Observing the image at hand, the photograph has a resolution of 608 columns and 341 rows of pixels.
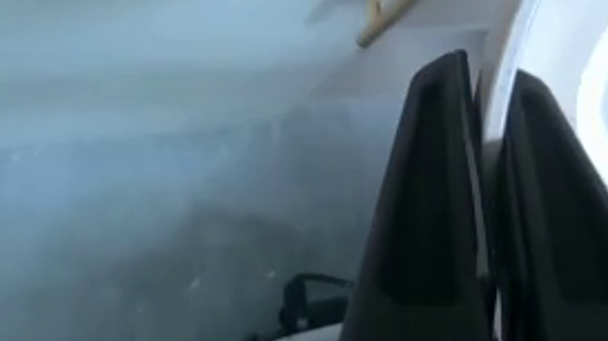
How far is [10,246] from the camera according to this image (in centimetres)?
89.4

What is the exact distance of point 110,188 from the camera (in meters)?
0.925

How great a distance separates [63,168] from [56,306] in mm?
159

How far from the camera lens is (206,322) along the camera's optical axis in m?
0.938

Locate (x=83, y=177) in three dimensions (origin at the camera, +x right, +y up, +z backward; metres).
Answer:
(-0.256, -0.006, -0.918)

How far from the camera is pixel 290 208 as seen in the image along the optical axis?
0.974 meters

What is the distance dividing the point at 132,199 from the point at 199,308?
0.514 feet

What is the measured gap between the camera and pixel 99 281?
0.913 meters

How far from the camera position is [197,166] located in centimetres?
95.2

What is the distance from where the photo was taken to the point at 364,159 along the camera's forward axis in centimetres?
100.5

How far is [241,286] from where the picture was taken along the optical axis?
0.951 meters

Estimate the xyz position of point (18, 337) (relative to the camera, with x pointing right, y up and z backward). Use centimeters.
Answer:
(-31.4, -18.6, -89.0)

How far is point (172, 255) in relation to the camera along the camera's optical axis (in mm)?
935

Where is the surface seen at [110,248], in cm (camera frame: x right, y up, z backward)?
(-22.4, -9.0, -91.9)
